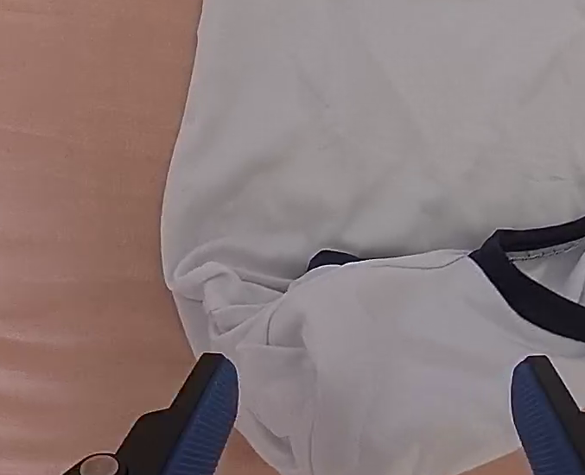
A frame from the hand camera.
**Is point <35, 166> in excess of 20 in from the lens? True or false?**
false

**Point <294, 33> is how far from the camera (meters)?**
0.247 m

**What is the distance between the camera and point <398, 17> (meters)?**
0.270 m

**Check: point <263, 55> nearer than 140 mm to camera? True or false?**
false

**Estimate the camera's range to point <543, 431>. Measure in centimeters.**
8.5 cm

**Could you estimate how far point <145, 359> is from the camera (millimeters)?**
206 mm

